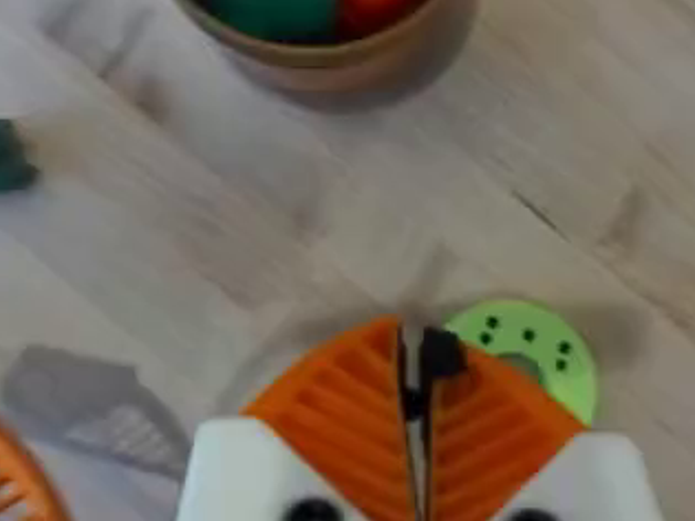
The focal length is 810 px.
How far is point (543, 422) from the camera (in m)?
0.168
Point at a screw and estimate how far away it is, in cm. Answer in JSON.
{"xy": [312, 517], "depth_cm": 14.0}
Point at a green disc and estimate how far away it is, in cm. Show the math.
Pixel: (512, 330)
Endpoints: (476, 304), (596, 386)
Span in pixels = √((596 − 476)² + (386 − 304)²) = 145 px
Physical span ≈ 7.3 cm
Distance from the camera = focal length × physical span ÷ span in pixels = 810 × 7.3 ÷ 145 = 40.8 cm
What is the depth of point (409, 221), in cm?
41.6
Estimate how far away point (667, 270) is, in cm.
42.6
